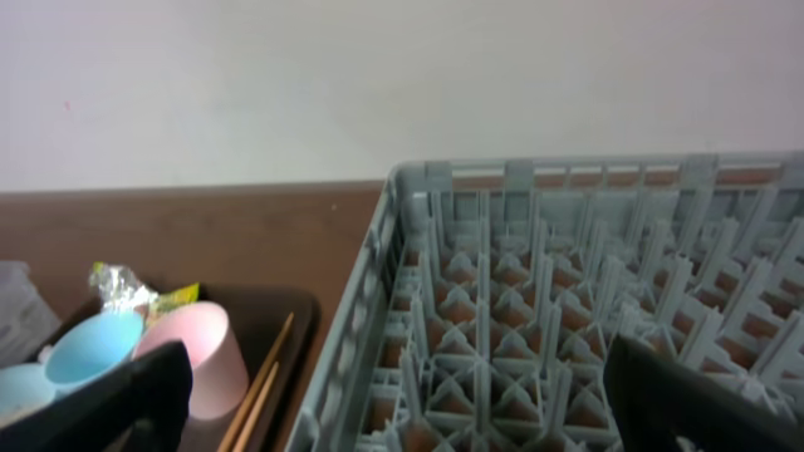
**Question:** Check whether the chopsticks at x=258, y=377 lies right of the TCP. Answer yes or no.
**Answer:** no

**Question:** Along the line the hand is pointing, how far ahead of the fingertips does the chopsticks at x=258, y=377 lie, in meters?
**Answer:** roughly 0.217 m

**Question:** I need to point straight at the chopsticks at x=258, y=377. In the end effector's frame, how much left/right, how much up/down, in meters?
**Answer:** 0.134 m left, 0.221 m down

